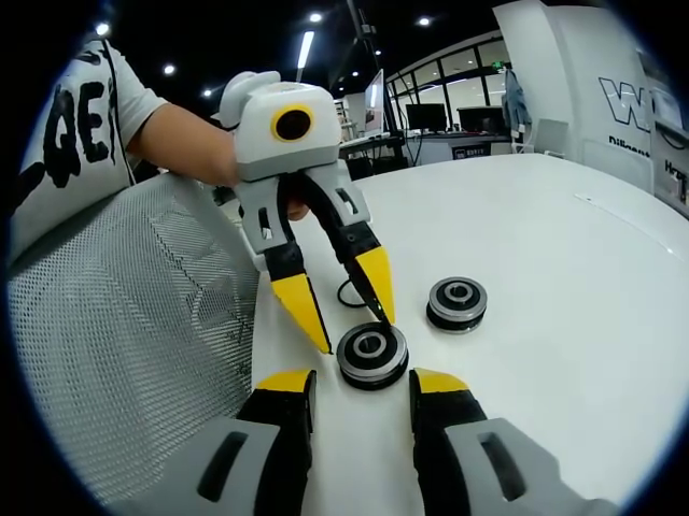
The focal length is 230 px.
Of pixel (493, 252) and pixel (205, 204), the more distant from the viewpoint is pixel (205, 204).
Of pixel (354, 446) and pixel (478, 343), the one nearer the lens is pixel (354, 446).
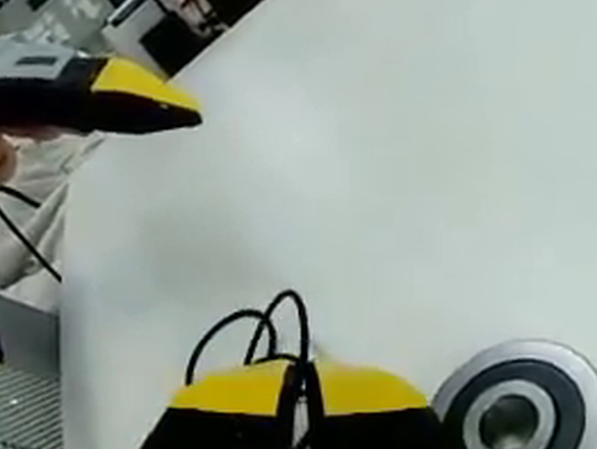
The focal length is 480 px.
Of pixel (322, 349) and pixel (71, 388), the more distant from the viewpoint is pixel (71, 388).
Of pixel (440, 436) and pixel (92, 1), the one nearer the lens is pixel (440, 436).
